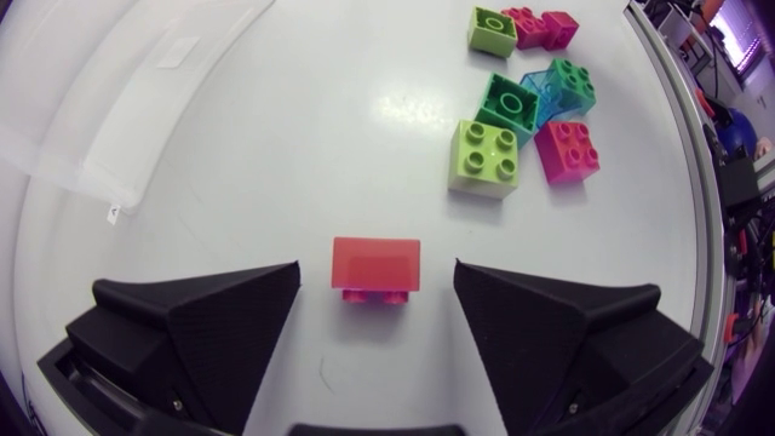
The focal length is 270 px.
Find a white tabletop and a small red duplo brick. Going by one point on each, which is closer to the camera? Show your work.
White tabletop: at (304, 145), depth: about 14.5 cm
Small red duplo brick: at (377, 265), depth: about 9.6 cm
Compare the depths: 9.6 < 14.5
Answer: small red duplo brick
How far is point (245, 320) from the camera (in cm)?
6.6
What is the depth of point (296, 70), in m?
0.164
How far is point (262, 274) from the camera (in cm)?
7.8
